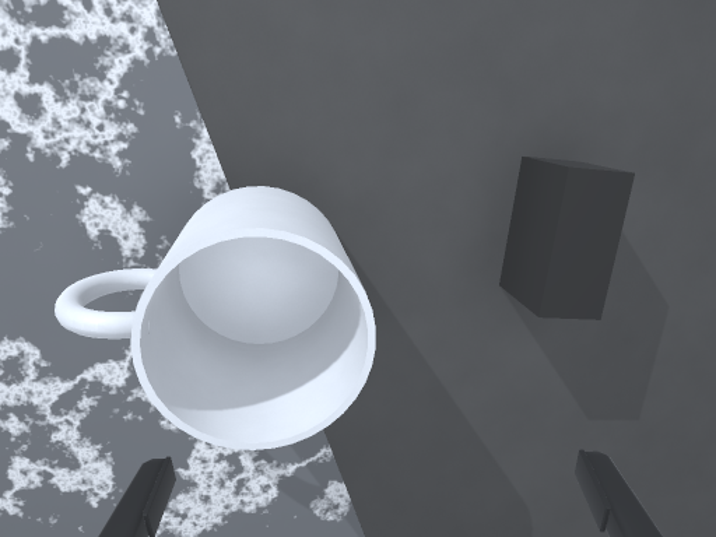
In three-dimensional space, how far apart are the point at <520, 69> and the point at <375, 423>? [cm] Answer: Approximately 21.0 cm.
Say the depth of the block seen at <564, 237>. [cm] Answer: The camera is 26.0 cm from the block seen at <564, 237>.
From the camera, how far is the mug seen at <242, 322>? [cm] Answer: It's roughly 29.5 cm from the lens.
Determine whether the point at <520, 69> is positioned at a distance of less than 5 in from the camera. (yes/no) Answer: No.
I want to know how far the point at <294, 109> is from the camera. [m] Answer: 0.273 m, roughly.
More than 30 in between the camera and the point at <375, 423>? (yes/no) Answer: No.
